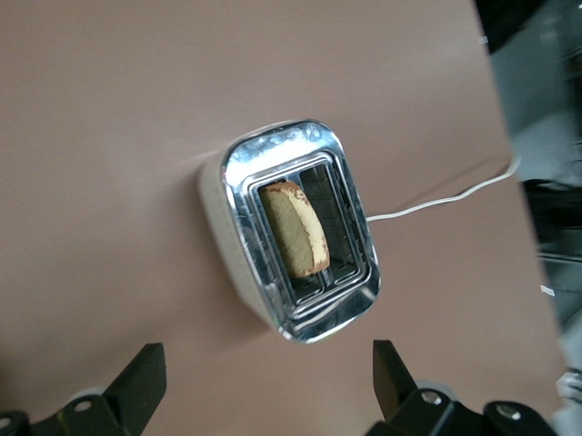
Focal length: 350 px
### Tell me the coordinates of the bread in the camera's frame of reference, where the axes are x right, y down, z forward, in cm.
(0.3, 0.8, 36.6)

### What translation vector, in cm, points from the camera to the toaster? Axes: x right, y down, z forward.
(-5.7, 2.5, 37.6)

